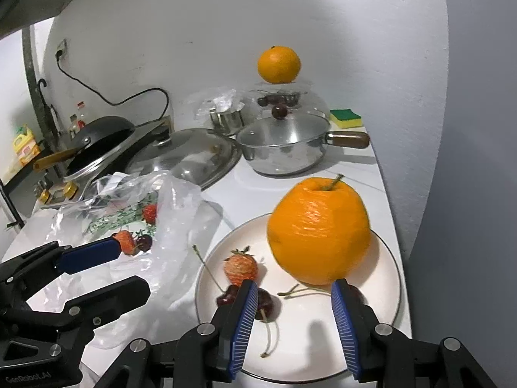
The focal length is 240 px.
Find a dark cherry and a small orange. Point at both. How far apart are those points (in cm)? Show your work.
Dark cherry: at (264, 299), depth ≈ 19.1 cm
Small orange: at (319, 234), depth ≈ 17.1 cm
Difference in the image plane ≈ 7.2 cm
Depth difference = 19.1 - 17.1 = 2.0 cm
Distance = sqrt(difference in the image plane^2 + depth difference^2) = sqrt(7.2^2 + 2.0^2) = 7.5 cm
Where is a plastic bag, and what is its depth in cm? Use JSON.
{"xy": [113, 206], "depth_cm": 32.1}
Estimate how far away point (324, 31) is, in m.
0.453
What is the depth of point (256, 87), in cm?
49.0
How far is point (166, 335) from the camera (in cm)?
20.0
